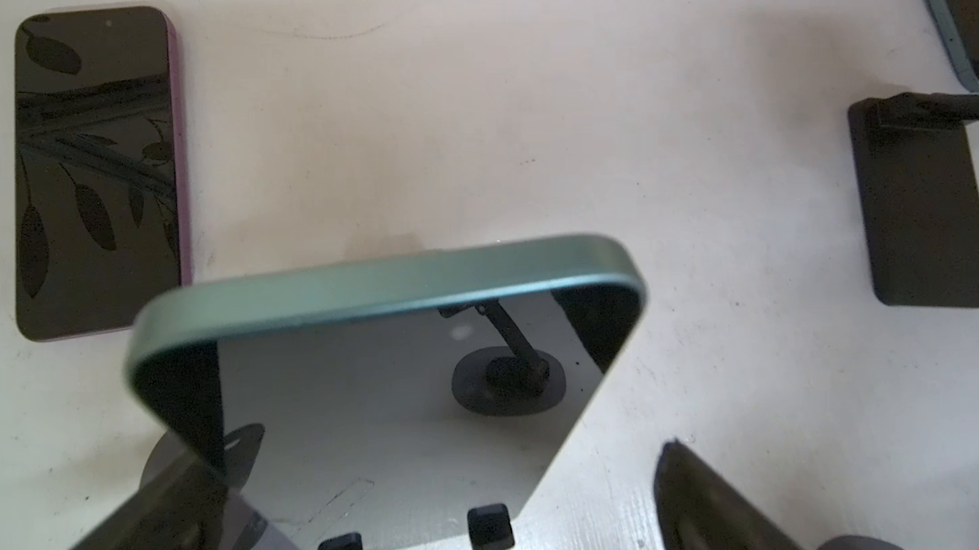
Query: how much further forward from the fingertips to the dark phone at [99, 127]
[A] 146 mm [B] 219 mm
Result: [A]
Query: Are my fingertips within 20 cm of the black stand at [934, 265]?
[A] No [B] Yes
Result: [A]
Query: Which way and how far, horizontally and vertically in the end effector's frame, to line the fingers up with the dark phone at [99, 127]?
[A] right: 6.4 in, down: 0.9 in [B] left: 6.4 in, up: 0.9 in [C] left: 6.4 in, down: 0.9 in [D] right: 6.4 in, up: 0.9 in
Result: [B]
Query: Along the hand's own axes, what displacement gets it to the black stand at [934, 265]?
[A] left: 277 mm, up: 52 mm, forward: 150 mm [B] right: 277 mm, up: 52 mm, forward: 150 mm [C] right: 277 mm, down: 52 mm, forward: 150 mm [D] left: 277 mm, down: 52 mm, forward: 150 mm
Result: [C]
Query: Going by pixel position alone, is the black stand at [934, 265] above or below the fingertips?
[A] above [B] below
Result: [A]
